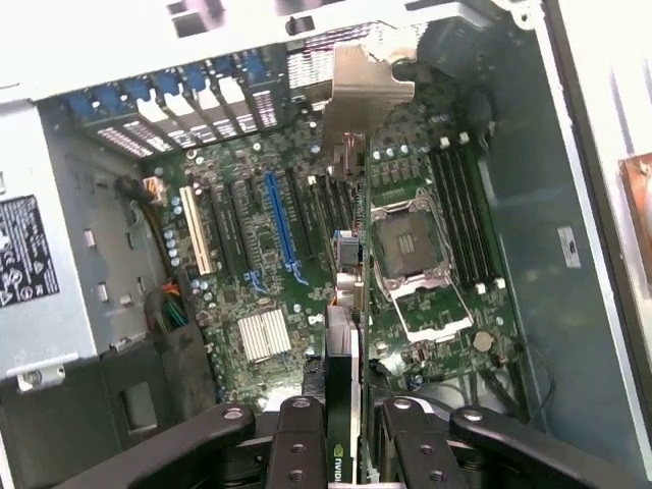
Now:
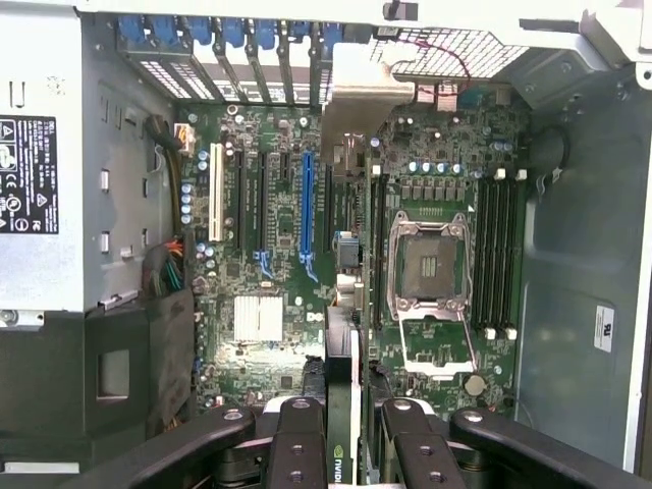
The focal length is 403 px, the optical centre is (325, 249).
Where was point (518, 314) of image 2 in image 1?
[501, 263]
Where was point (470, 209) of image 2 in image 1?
[428, 181]
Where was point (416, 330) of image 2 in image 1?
[412, 305]
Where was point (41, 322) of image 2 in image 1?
[62, 375]
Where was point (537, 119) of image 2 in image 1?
[462, 86]
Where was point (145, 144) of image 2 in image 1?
[120, 202]
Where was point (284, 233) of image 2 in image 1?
[267, 250]
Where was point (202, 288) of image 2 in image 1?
[206, 321]
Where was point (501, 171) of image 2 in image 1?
[444, 140]
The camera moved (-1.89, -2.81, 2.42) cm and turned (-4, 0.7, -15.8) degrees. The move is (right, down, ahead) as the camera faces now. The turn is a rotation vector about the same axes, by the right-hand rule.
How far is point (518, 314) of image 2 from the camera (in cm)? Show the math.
In image 1: (501, 263)
Lens distortion: small
Without the rotation = (501, 263) rotated by (4, -0.7, 15.8) degrees = (488, 282)
Parallax in y = 282 - 314 = -32 px
Pixels from centre = 282 - 249 = 33 px
Depth = (focal length * move down - pixels from centre * move ahead) / parallax = (403 * (-2.81) - 33 * 2.42) / (-32) = (-1132.43 - 79.86) / (-32) = -1212.29 / (-32) = 37.9 cm
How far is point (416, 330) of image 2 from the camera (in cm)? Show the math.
In image 1: (412, 305)
Lens distortion: small
Without the rotation = (412, 305) rotated by (4, -0.7, 15.8) degrees = (392, 297)
Parallax in y = 297 - 330 = -33 px
Pixels from centre = 297 - 249 = 48 px
Depth = (focal length * move down - pixels from centre * move ahead) / parallax = (403 * (-2.81) - 48 * 2.42) / (-33) = (-1132.43 - 116.16) / (-33) = -1248.59 / (-33) = 37.8 cm
